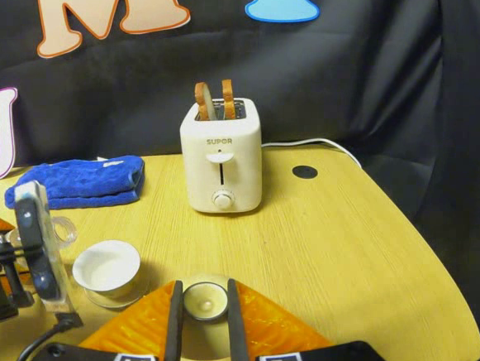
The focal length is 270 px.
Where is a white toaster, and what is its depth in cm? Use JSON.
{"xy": [221, 141], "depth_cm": 37.3}
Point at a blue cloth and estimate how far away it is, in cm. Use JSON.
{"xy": [85, 184], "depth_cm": 52.3}
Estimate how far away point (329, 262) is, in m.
0.310
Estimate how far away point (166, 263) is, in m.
0.352
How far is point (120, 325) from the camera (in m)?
0.093
